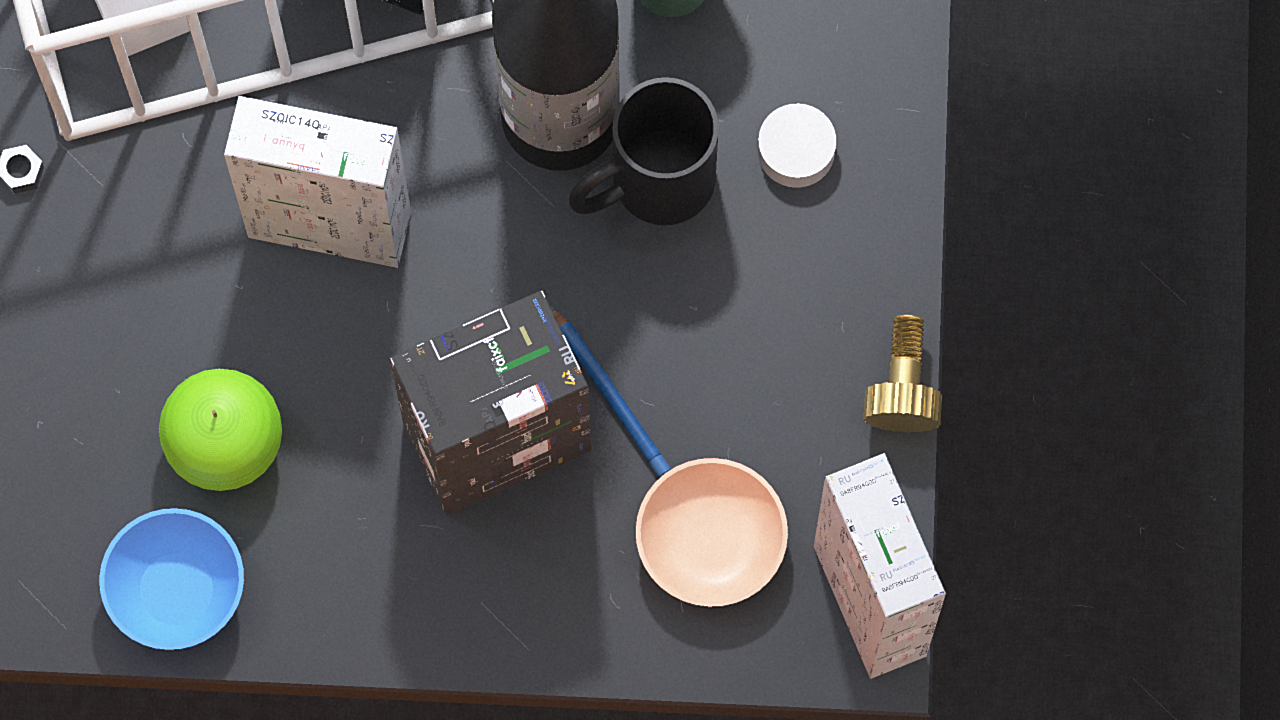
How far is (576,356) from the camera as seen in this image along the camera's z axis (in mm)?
2811

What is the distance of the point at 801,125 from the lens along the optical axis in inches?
111.56

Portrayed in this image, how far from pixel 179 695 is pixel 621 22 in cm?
103.7

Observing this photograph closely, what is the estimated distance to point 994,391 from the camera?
3.775 metres

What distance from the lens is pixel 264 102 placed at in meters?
2.679

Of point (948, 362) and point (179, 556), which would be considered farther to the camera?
point (948, 362)

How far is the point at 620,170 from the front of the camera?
2.762 metres

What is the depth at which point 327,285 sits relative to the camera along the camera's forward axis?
2828 mm

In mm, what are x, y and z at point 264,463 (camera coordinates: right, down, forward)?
(-231, 64, 2754)

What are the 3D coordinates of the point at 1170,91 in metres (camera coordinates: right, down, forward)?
(0.457, -0.231, 3.846)

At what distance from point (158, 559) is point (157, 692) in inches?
37.30

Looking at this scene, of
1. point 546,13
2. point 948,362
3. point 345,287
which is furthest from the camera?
point 948,362

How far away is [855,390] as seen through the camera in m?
2.810

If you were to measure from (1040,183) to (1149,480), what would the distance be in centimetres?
27.5

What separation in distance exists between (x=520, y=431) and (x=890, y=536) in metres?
0.239

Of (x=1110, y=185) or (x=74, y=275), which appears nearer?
(x=74, y=275)

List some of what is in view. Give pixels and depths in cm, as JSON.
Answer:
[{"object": "box", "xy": [877, 566], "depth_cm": 259.2}, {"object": "mug", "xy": [657, 155], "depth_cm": 284.7}]

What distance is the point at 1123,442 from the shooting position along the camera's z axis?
3764mm
